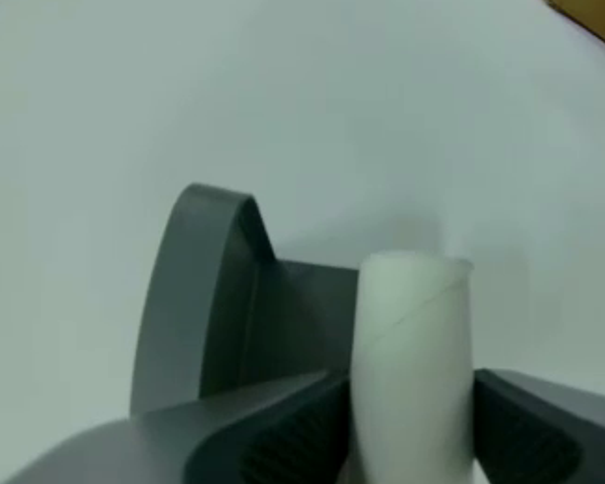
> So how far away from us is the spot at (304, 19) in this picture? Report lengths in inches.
The depth is 10.6 in.
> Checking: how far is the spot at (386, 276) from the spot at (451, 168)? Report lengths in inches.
Straight line: 6.4 in.
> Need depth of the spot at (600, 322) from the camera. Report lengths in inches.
I'd estimate 6.0 in.
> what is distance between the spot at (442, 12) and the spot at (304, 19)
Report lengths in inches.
~7.9 in
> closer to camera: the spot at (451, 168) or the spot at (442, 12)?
The spot at (451, 168).
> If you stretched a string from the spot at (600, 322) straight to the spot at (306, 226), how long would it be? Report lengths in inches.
That's roughly 10.7 in.
